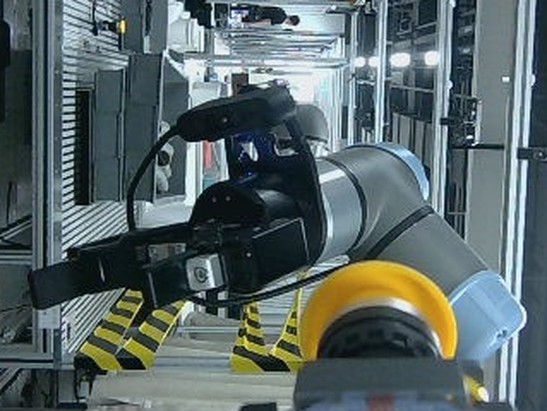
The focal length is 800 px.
Estimate the true distance between the spot at (71, 264) and the spot at (67, 134). A rough figure will do. Tell me briefly.
Answer: Somewhere around 1503 millimeters.
Give the 3D distance separating the spot at (379, 310) and the spot at (426, 401). A rough figure will do. Tell me briefly.
Answer: About 40 millimeters.
Less than 250 millimeters between the lens and the spot at (246, 160)?
Answer: Nope
Of the spot at (426, 401) and the spot at (379, 310), is the latter farther from the camera?
Answer: Yep
Report the depth difference of the spot at (71, 264) with respect to the spot at (369, 310). A rough figure will do. Tell me briefly.
Answer: Just about 258 millimeters.
